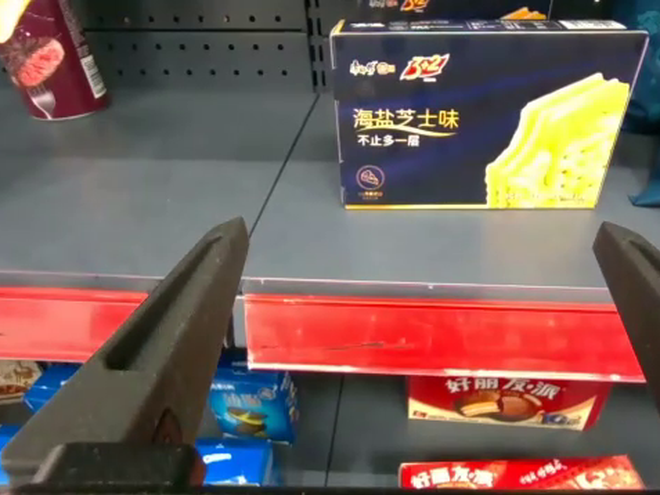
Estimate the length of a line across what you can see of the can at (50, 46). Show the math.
True size ≈ 6.7 cm
Edges: (5, 69), (82, 31)
Apparent size = √((82 − 5)² + (69 − 31)²) = 86 px
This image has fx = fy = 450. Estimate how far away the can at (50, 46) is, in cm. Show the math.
Distance from the camera = focal length × true size ÷ apparent size = 450 × 6.7 ÷ 86 = 35.1 cm
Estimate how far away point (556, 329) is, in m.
0.227
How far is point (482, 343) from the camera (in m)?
0.230
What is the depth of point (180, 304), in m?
0.088
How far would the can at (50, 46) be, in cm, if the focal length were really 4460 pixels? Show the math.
Distance from the camera = focal length × true size ÷ apparent size = 4460 × 6.7 ÷ 86 = 347.5 cm
